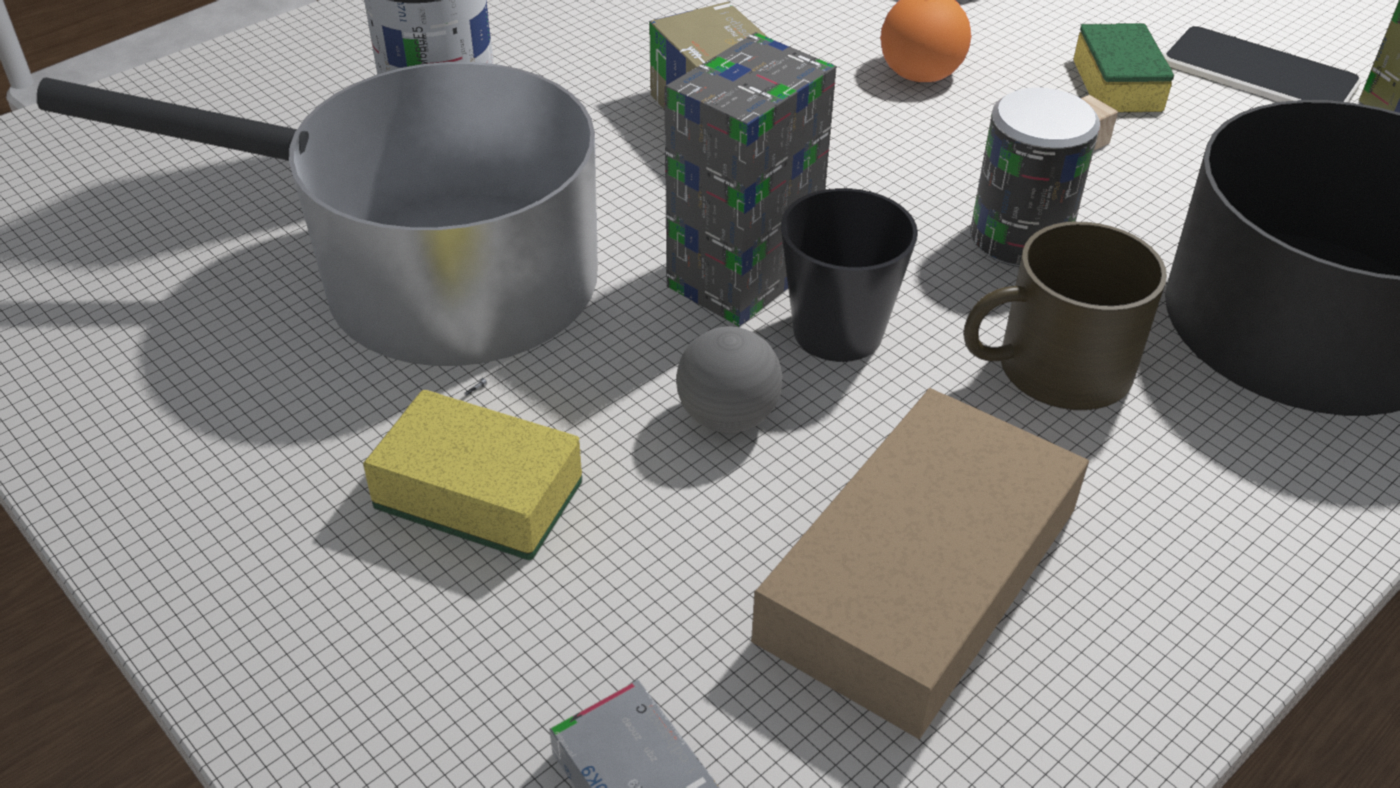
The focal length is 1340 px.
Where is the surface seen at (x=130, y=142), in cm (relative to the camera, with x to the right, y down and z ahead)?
(-46.2, -20.4, 108.6)

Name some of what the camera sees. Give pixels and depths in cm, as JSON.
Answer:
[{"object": "box", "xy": [918, 559], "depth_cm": 72.2}, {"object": "sponge", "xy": [1123, 66], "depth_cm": 111.7}]

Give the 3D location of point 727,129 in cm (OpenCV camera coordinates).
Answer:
(1.7, -16.4, 82.8)

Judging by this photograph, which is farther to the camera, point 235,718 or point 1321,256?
point 1321,256

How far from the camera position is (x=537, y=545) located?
778mm

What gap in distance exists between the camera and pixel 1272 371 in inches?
34.10

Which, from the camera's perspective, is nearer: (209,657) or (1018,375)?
(209,657)

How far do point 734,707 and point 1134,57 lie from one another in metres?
0.706

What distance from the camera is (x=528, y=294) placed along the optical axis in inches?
34.50

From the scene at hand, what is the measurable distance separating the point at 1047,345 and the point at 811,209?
0.179 metres

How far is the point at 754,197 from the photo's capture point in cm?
86.1

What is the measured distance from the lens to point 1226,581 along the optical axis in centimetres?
77.1

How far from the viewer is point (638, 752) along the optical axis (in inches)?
25.98

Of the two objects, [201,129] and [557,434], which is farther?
[201,129]

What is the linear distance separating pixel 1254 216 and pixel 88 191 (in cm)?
88.6

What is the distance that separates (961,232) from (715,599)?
39.3 centimetres

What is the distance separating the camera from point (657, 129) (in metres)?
1.107

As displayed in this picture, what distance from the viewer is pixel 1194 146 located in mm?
1096
